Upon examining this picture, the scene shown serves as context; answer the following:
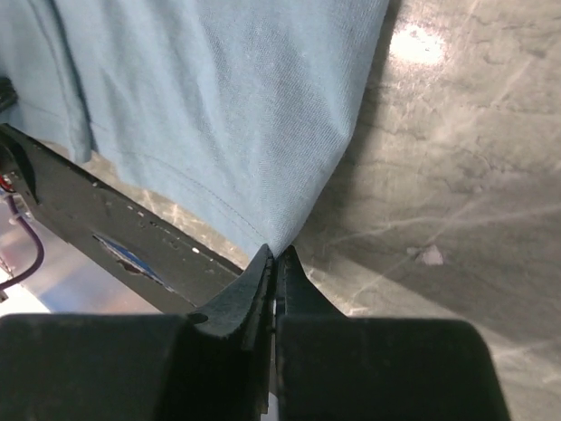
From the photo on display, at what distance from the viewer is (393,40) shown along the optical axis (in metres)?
0.095

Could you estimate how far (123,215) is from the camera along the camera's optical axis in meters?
0.263

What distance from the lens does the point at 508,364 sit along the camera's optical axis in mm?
131

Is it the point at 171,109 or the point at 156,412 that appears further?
the point at 171,109

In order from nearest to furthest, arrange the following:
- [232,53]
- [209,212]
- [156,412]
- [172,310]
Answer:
[156,412] < [232,53] < [209,212] < [172,310]

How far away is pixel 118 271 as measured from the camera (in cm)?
33.5

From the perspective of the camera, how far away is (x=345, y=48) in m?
0.098

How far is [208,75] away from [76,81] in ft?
0.363

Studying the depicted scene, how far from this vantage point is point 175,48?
0.467 ft

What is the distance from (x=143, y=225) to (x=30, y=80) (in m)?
0.115

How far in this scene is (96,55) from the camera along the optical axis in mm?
175

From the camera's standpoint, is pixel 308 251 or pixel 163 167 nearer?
pixel 308 251

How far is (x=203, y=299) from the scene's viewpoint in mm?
255

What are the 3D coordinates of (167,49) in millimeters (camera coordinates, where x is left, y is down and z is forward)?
(45, -65, 144)

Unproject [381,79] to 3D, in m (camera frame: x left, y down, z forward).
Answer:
(-0.029, -0.038, 0.102)

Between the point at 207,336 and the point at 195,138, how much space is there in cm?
13.2

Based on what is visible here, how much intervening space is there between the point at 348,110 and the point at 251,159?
0.049 m

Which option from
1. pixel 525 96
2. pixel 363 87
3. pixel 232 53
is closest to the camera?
pixel 525 96

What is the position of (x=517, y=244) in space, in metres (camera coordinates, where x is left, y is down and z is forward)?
(-0.072, 0.010, 0.105)

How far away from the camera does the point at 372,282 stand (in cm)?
15.0

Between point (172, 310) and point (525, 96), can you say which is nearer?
point (525, 96)

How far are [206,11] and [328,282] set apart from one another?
0.123 meters

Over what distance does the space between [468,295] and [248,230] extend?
0.325 feet
